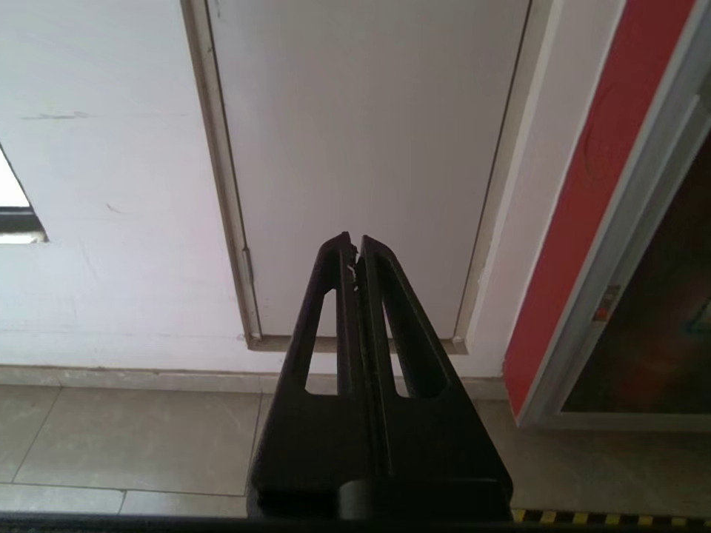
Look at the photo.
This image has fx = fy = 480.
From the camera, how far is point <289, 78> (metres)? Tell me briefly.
Roughly 0.84 m from the viewpoint.
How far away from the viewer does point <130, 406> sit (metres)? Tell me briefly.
1.34 m from the camera.
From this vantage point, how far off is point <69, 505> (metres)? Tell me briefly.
Approximately 1.14 m.
